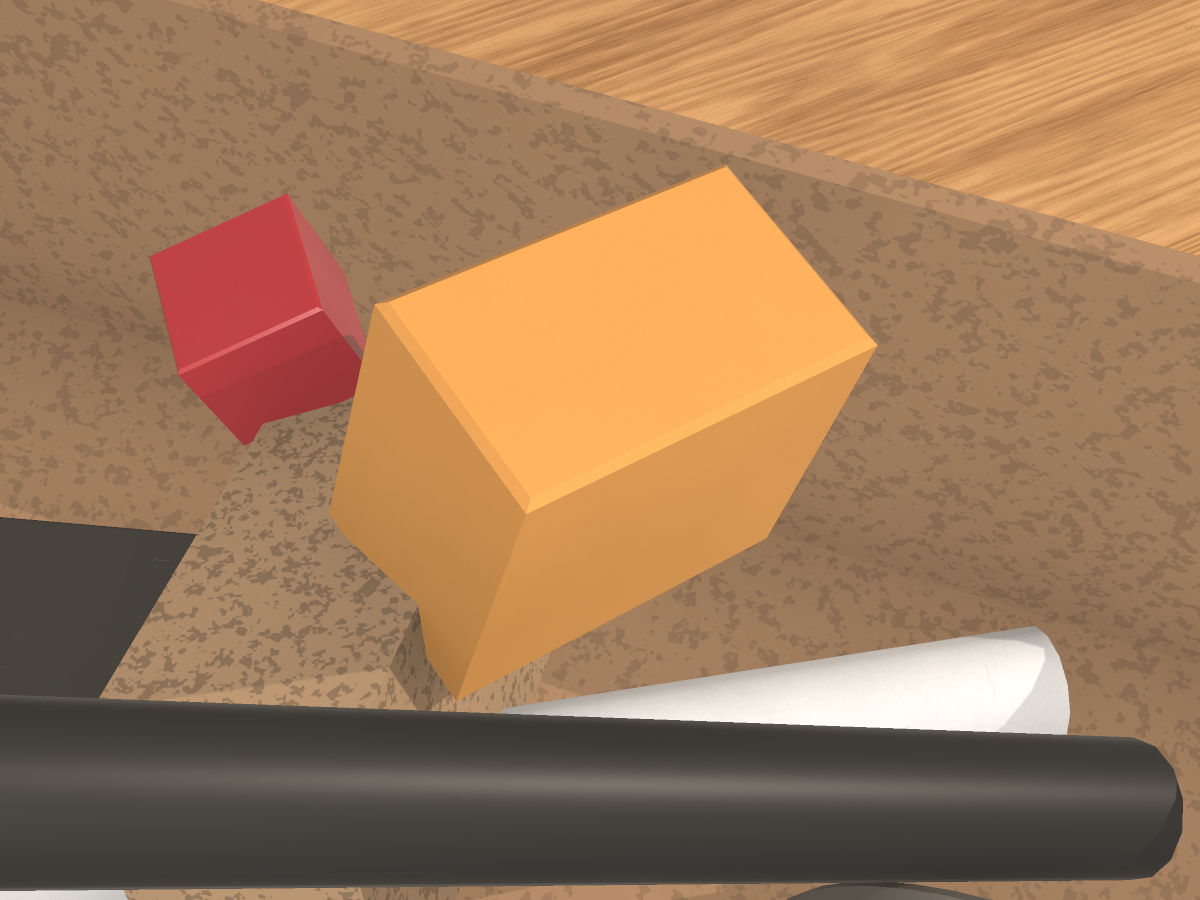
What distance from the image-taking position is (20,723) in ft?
0.808

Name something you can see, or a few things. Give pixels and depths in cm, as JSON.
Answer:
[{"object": "cube", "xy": [260, 318], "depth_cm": 33.7}]

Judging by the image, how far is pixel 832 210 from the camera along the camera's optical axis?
353 millimetres

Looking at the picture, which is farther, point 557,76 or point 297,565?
point 557,76

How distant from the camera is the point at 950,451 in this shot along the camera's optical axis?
1.302ft

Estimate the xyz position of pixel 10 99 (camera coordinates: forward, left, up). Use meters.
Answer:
(0.413, 0.124, 0.074)

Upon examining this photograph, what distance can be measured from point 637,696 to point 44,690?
112 mm

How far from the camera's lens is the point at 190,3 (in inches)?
14.56

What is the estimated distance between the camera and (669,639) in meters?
0.428

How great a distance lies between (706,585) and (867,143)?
14.5cm

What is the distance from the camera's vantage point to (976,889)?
1.301 feet

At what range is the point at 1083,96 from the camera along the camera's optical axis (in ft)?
1.731

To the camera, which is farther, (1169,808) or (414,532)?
(1169,808)

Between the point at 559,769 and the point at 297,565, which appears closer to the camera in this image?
the point at 559,769

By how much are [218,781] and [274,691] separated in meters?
0.051

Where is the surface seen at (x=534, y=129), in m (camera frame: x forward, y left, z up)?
(0.363, 0.012, 0.059)

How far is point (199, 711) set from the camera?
0.261 metres

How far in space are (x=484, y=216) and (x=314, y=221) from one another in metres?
0.042
